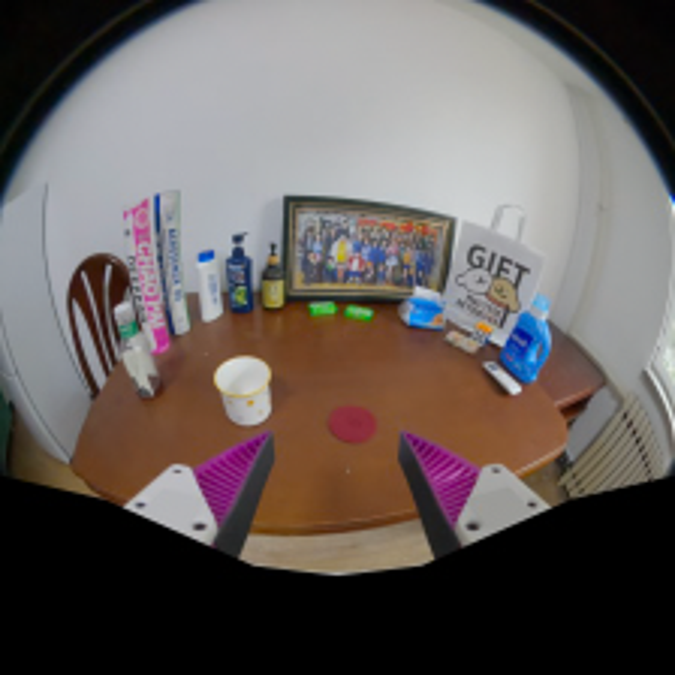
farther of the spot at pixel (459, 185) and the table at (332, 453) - The spot at pixel (459, 185).
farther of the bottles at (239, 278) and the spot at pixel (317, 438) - The bottles at (239, 278).
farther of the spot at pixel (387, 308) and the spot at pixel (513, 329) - The spot at pixel (387, 308).
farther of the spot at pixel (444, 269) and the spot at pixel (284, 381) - The spot at pixel (444, 269).
